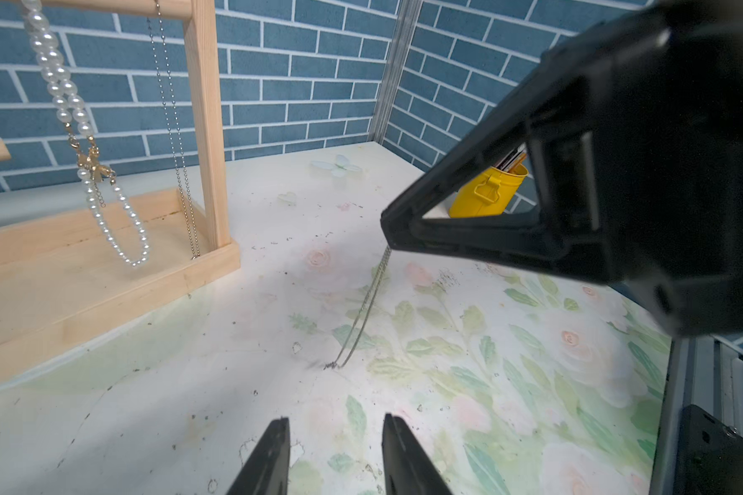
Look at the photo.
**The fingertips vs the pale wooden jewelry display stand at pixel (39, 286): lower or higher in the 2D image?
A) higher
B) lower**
B

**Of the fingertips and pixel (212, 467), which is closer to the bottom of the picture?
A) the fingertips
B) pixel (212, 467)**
B

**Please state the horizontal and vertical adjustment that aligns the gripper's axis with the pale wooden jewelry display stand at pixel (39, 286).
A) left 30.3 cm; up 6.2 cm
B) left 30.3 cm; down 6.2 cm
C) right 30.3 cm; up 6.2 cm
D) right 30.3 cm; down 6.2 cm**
B

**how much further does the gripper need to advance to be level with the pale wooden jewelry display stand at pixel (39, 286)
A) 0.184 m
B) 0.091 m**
A

